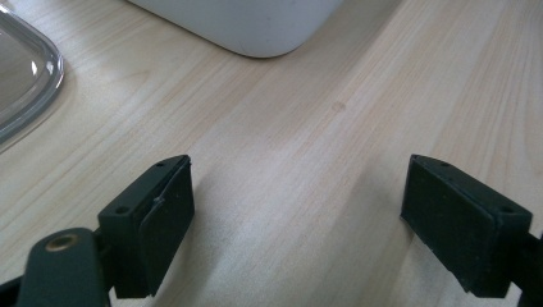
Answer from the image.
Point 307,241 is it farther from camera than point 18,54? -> Nope.
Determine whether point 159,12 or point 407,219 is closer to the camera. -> Point 407,219.
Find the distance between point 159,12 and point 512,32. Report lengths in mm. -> 194 millimeters.
